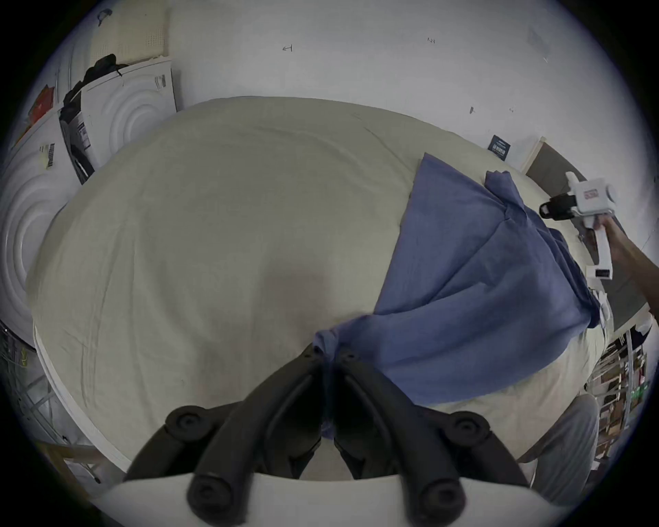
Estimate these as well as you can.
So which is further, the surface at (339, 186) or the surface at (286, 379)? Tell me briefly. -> Probably the surface at (339, 186).
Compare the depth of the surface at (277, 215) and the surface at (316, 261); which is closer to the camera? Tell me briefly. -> The surface at (316, 261), it seems.
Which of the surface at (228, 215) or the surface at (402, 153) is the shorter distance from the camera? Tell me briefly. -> the surface at (228, 215)
